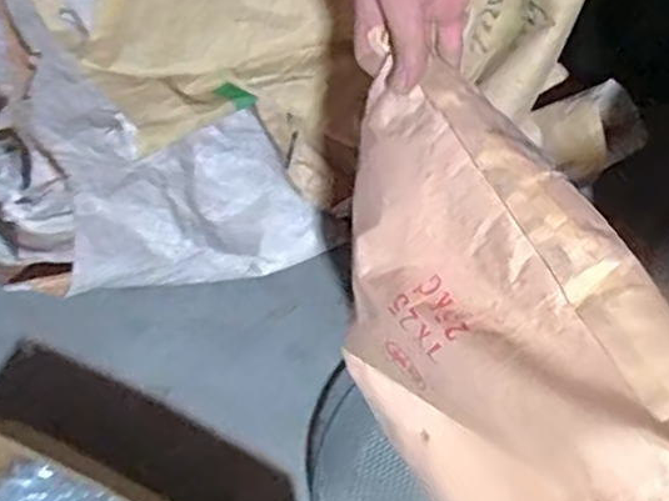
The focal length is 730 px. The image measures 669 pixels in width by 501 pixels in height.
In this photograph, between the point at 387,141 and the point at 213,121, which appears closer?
the point at 387,141

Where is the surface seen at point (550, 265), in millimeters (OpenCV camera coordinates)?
(127, 9, 419)

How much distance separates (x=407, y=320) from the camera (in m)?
0.484

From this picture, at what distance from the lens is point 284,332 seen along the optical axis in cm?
101.2

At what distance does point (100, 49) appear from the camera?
93.9 cm

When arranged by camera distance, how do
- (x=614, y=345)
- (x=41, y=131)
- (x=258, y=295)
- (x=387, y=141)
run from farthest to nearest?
(x=258, y=295), (x=41, y=131), (x=387, y=141), (x=614, y=345)

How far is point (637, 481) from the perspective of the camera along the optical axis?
0.380 m

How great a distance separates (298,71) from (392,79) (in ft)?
1.634

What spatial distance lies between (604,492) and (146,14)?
0.796 m

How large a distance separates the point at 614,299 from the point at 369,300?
18.0 centimetres

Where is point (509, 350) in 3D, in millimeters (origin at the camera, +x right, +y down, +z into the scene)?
(104, 60, 422)

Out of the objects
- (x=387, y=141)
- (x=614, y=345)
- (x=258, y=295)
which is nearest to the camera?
(x=614, y=345)

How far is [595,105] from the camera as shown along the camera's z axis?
0.871 meters

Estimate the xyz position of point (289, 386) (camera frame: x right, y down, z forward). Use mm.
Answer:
(-59, 186, 987)

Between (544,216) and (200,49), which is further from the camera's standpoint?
(200,49)

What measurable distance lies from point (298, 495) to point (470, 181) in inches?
23.53

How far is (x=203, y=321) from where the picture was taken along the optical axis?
1.007 meters

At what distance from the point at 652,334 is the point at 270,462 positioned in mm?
652

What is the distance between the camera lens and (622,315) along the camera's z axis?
39.9 centimetres

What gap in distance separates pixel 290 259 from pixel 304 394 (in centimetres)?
19.0

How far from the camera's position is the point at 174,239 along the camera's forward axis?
3.037 feet

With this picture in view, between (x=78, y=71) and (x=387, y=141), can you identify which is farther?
(x=78, y=71)

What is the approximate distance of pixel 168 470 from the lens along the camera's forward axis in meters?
0.931
